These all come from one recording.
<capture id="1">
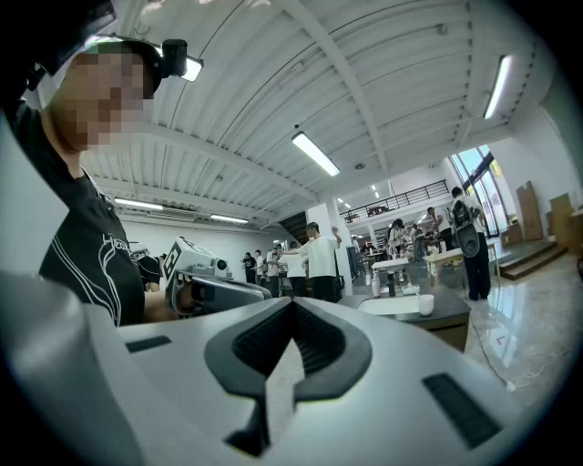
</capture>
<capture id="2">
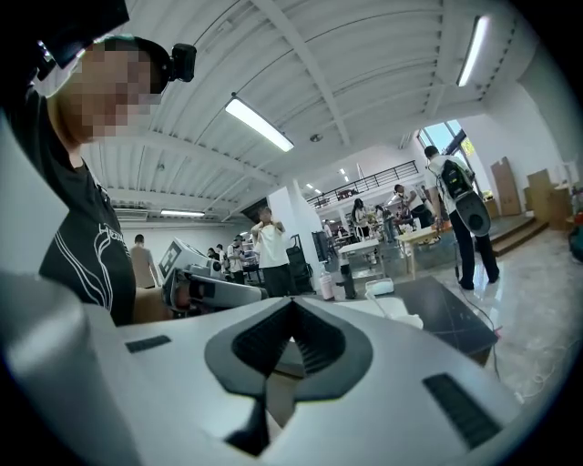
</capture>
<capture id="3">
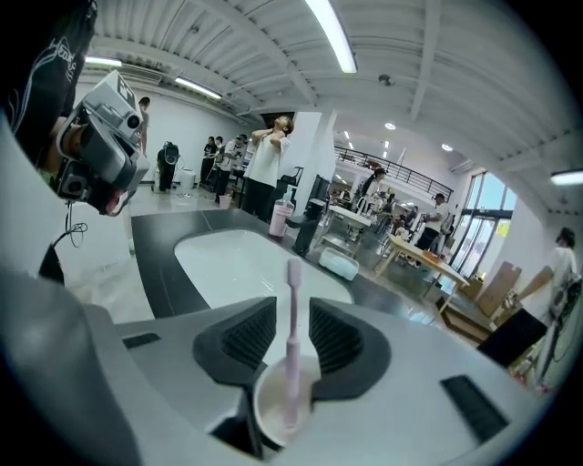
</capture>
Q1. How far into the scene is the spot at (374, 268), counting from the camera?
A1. about 2.10 meters

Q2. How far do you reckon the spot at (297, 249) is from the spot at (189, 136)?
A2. about 4.92 meters

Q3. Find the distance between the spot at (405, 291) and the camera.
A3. about 1.78 meters

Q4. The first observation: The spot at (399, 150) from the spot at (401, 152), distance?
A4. about 0.10 meters

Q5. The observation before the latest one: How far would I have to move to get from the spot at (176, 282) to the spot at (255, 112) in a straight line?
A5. about 1.69 meters

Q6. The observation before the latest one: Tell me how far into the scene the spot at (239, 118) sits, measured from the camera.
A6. about 1.18 meters

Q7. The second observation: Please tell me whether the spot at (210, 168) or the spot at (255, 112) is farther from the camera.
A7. the spot at (210, 168)

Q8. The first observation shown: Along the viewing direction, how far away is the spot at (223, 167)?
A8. about 2.14 meters

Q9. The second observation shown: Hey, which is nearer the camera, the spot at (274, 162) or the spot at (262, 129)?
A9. the spot at (262, 129)

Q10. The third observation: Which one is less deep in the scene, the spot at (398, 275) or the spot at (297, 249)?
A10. the spot at (297, 249)

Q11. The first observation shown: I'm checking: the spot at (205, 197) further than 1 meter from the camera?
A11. yes

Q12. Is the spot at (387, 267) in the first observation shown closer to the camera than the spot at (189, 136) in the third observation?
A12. yes

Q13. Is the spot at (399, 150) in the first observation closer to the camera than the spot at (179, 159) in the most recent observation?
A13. yes

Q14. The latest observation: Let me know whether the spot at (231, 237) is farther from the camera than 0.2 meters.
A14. yes

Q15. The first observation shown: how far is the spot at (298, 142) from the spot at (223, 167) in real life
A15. about 1.42 meters

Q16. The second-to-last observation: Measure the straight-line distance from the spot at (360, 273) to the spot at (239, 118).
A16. about 3.08 meters

